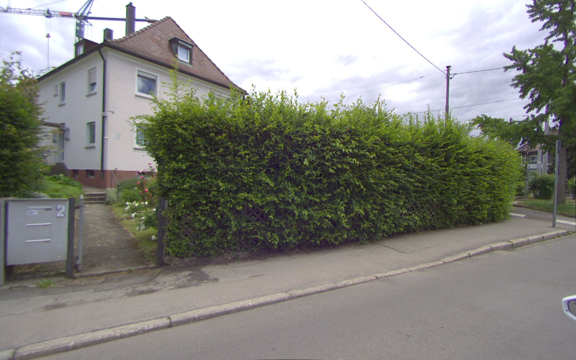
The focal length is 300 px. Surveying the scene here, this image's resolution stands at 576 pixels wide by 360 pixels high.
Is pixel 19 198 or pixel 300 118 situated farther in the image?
pixel 300 118

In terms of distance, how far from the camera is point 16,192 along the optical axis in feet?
15.4

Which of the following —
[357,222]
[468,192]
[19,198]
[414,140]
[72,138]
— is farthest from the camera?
[72,138]

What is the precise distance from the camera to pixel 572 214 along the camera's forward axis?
1303 centimetres

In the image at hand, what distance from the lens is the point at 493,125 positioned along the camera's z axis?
19.4 meters

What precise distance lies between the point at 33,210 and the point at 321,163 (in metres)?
5.02

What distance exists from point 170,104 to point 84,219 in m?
5.87

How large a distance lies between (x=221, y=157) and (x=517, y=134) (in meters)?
17.4

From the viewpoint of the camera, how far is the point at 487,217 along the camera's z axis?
34.6 ft

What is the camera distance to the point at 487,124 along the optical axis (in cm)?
1952

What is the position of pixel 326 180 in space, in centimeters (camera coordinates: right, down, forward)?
(82, -3, 672)

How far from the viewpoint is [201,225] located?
525cm

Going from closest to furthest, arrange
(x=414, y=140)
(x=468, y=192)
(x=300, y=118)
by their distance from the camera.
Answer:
(x=300, y=118) → (x=414, y=140) → (x=468, y=192)

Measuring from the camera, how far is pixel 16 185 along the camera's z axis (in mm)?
4813

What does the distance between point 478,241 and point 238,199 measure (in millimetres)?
5667

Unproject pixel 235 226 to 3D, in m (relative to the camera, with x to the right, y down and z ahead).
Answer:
(-1.02, 0.79, 5.54)

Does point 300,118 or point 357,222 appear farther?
point 357,222

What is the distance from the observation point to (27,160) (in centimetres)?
468

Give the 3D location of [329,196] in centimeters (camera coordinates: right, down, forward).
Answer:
(91, 32, 678)

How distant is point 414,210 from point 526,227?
12.9ft

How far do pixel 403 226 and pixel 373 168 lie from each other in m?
2.14

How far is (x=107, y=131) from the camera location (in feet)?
50.0

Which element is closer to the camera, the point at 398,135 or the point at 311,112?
the point at 311,112
